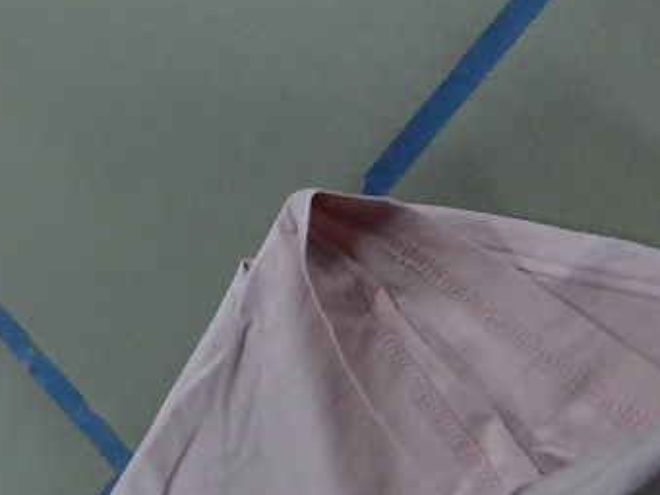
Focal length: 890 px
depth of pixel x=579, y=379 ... 10.6 inches
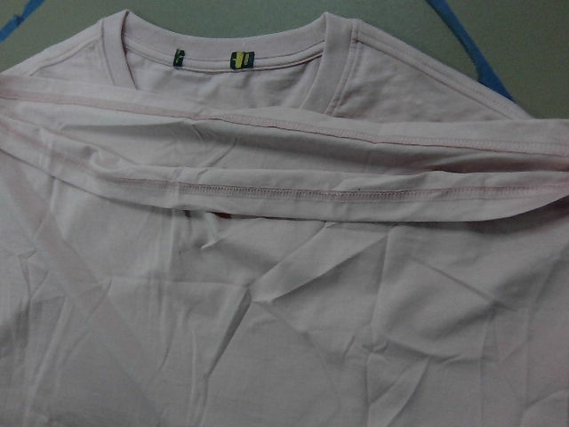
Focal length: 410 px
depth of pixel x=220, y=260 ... 11.8 inches
